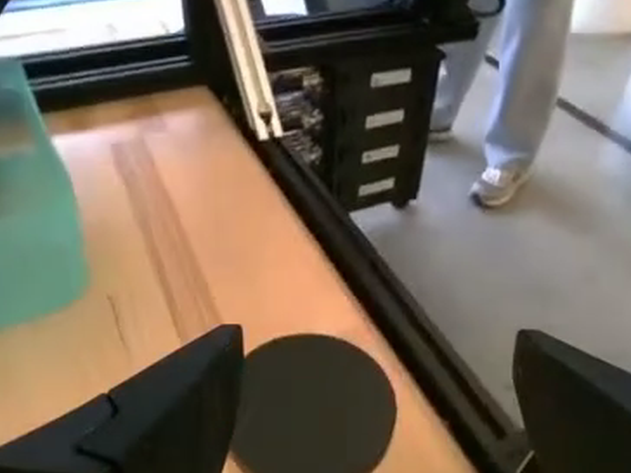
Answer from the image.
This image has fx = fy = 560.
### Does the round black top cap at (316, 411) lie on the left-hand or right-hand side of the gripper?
left

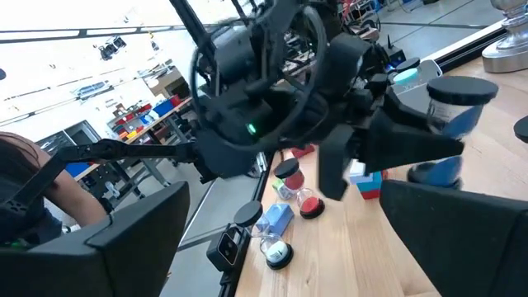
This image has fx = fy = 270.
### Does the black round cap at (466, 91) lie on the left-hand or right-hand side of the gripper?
right

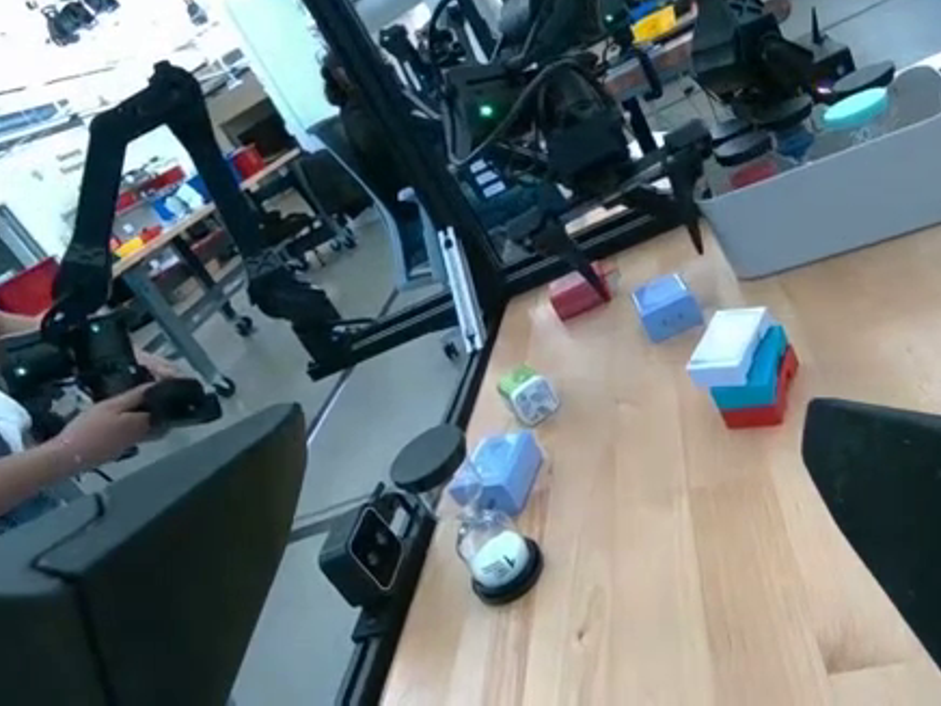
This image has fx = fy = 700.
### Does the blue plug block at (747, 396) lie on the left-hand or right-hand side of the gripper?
right

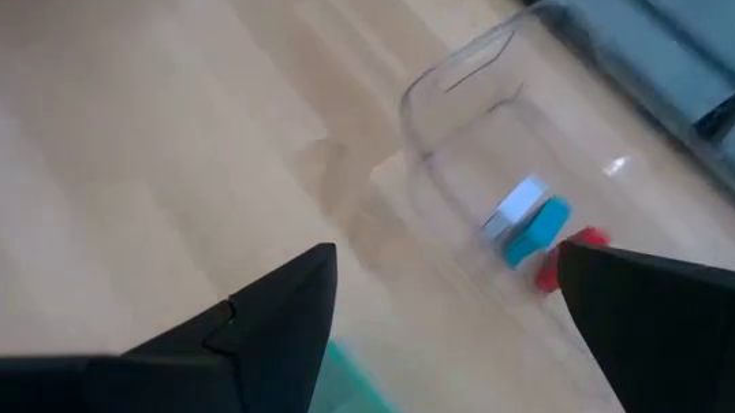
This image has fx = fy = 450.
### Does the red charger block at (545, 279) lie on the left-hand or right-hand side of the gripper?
right

